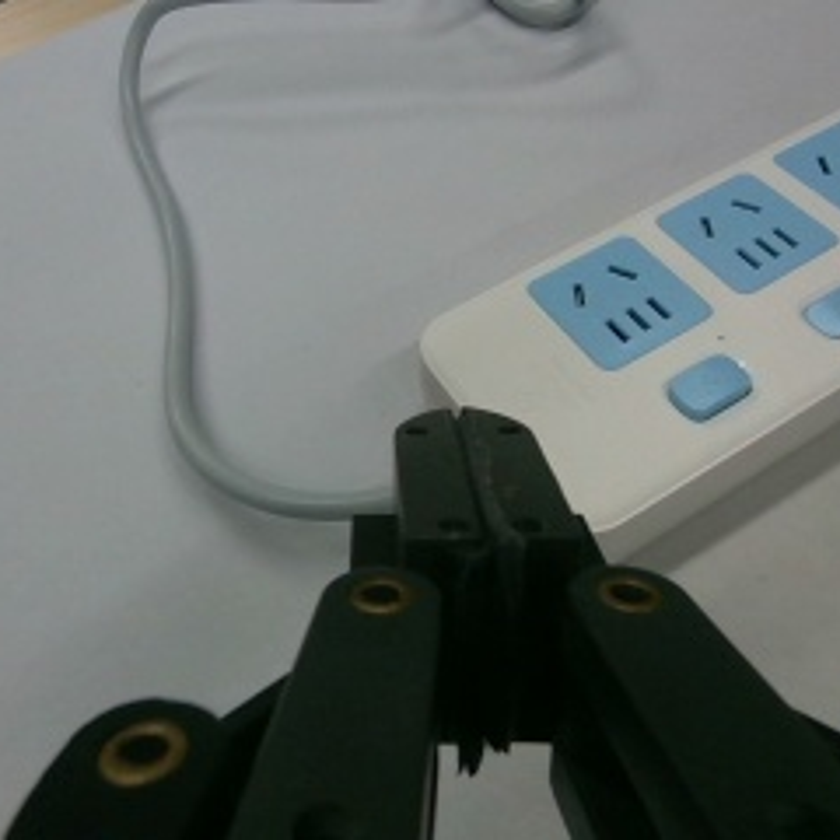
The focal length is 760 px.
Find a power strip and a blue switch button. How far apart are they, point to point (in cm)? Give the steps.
Power strip: at (708, 330), depth ≈ 18.5 cm
Blue switch button: at (712, 386), depth ≈ 17.4 cm
Difference across the image ≈ 1.5 cm
Depth difference = 18.5 − 17.4 = 1.1 cm
Total distance = √(difference across the image² + depth difference²) = √(1.5² + 1.1²) = 1.9 cm
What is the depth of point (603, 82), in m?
0.290
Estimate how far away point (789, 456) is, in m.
0.196
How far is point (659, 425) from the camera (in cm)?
17.3
